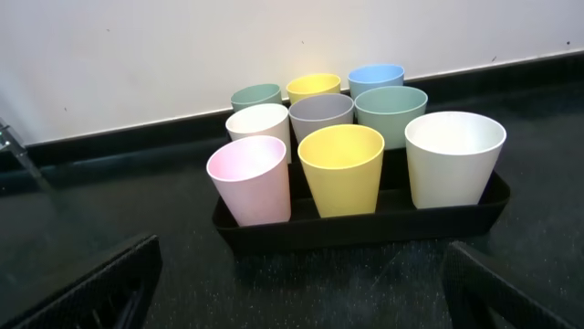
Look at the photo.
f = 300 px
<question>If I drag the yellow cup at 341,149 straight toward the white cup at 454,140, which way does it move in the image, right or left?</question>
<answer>Right.</answer>
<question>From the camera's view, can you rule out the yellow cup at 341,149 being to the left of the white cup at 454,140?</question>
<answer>No.</answer>
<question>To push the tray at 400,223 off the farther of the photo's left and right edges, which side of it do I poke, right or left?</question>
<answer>Right.</answer>
